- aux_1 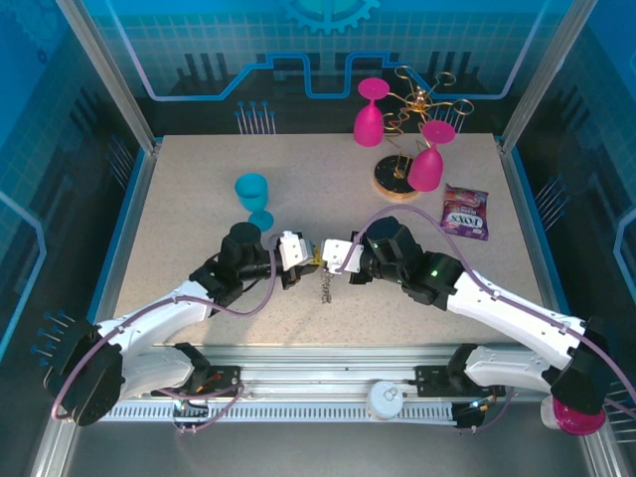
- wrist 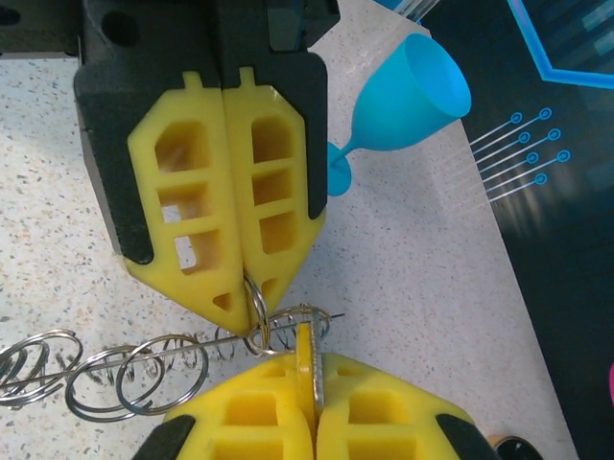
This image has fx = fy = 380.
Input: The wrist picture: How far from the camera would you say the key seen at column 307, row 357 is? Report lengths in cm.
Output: 7.3 centimeters
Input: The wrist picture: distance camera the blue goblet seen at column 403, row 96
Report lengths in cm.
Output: 30.0 centimeters
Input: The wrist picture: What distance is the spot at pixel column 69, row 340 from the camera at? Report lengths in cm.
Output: 24.8 centimeters
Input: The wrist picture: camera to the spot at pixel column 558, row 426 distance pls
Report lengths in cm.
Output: 52.2 centimeters
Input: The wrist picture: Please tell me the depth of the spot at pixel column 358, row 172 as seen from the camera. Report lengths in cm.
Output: 47.1 centimeters
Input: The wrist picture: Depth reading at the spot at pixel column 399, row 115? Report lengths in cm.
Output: 31.3 centimeters
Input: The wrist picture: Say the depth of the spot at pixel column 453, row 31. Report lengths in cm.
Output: 70.6 centimeters
